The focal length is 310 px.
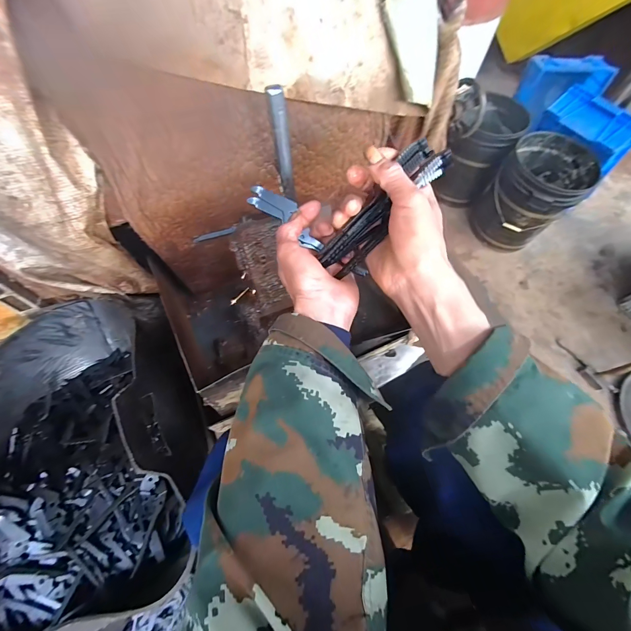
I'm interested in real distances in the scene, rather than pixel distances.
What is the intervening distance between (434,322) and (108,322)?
21.54 inches

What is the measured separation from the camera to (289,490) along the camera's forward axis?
9.04 inches

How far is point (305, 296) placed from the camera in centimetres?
28.0

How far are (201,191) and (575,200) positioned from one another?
1577 millimetres

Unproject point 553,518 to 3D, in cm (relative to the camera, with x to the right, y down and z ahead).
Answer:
(17.4, 14.8, 22.8)

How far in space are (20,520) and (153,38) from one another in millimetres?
628

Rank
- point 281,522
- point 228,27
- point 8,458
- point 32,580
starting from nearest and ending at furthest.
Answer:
point 281,522 < point 228,27 < point 32,580 < point 8,458

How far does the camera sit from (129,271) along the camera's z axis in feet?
1.440

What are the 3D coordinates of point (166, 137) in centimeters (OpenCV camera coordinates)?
(-17.7, -21.1, 37.0)

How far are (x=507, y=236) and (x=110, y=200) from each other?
1803 millimetres

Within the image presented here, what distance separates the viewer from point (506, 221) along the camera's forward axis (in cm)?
150.1

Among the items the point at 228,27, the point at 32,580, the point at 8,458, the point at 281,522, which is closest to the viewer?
the point at 281,522

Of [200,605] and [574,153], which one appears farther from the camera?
[574,153]

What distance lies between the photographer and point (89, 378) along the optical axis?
0.557 m

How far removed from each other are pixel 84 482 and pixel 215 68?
576mm

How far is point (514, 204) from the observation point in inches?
56.24

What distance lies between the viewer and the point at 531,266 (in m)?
1.669

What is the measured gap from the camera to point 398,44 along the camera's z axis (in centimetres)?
41.4

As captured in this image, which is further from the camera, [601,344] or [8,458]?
[601,344]

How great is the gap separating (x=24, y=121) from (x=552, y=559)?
578mm

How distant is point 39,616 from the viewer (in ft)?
1.325

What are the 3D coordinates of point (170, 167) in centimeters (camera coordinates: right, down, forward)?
(-18.0, -18.4, 38.6)

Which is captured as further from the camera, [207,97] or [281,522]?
[207,97]
